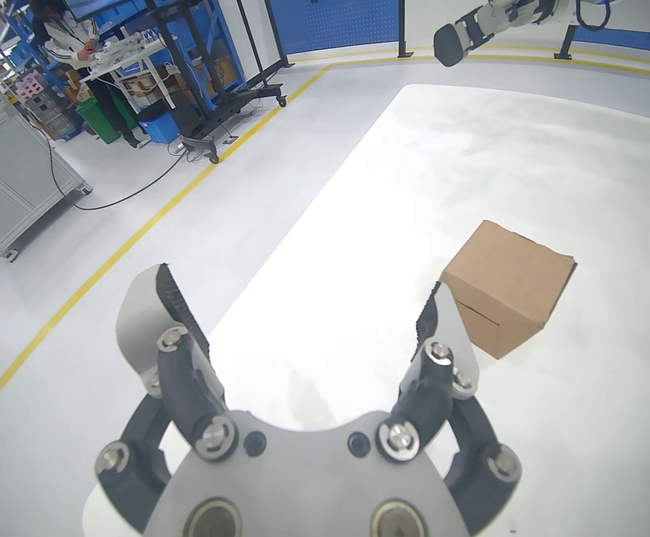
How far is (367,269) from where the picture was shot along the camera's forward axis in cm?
32.0

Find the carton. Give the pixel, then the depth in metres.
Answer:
(508, 290), 0.191 metres

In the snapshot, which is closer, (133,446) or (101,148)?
(133,446)

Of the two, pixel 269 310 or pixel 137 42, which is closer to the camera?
pixel 269 310

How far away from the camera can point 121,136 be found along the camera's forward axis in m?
2.984

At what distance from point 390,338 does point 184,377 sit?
231 mm

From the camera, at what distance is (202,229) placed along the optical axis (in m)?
1.477

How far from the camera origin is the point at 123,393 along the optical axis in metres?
0.949

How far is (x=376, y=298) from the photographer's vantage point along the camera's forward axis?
0.963ft

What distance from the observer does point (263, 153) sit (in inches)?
73.16

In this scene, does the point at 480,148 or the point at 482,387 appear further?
the point at 480,148

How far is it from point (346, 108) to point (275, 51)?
1.935 meters

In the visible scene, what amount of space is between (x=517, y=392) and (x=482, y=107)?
1.876 ft

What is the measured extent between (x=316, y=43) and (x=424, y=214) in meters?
3.619

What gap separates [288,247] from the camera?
1.210 ft

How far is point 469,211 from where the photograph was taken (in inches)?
13.53

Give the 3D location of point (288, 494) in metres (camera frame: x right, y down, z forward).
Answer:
(-0.005, 0.047, 0.049)

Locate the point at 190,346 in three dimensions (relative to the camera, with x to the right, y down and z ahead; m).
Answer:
(-0.041, 0.025, 0.083)
